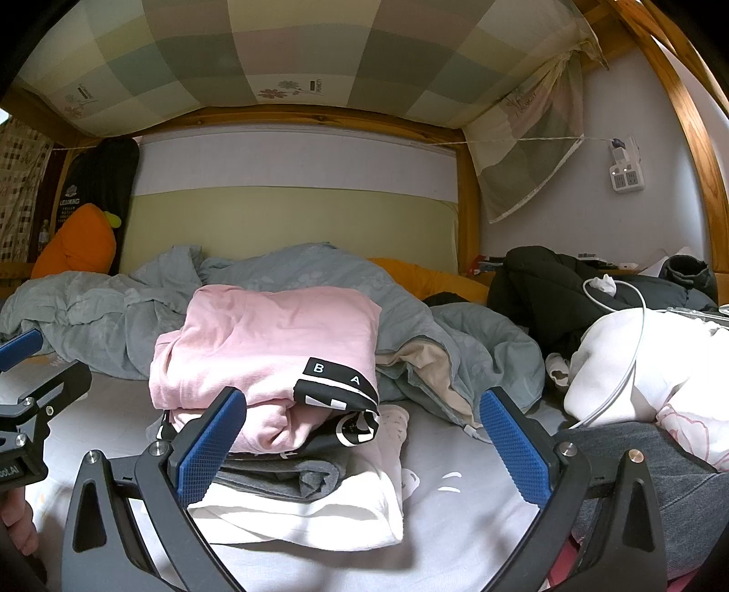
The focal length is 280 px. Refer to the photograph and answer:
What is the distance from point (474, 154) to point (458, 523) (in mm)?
1119

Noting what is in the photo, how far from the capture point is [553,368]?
1.088 ft

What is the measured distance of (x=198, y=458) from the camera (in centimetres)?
6.1

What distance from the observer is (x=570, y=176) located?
1.827ft

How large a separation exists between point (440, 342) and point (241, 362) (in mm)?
280

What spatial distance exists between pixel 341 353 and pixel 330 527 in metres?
0.099

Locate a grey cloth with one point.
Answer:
(661, 478)

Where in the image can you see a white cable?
[644,328]

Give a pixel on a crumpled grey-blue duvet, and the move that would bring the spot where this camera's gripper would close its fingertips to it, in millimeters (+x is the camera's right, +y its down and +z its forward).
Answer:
(410, 319), offset (71, -19, 303)

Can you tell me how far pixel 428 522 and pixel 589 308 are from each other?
1.093ft

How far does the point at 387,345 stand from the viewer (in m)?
0.430

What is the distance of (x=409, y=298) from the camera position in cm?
51.0

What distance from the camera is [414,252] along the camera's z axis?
1.045 m

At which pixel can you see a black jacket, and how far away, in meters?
(547, 283), 0.389 meters

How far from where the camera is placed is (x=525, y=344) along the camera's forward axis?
37.3cm

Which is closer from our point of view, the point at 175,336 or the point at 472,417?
the point at 175,336

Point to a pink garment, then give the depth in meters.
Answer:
[274, 337], 0.176 meters

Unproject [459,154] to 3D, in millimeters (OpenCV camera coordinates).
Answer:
(416, -670, 1045)

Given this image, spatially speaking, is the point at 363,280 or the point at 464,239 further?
the point at 464,239

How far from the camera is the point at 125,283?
63.3cm

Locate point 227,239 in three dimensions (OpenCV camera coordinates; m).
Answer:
(-0.477, -0.238, 0.877)

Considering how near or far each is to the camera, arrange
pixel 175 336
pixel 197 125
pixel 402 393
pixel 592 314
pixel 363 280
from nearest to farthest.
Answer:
pixel 175 336 → pixel 592 314 → pixel 402 393 → pixel 363 280 → pixel 197 125

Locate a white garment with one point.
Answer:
(647, 364)
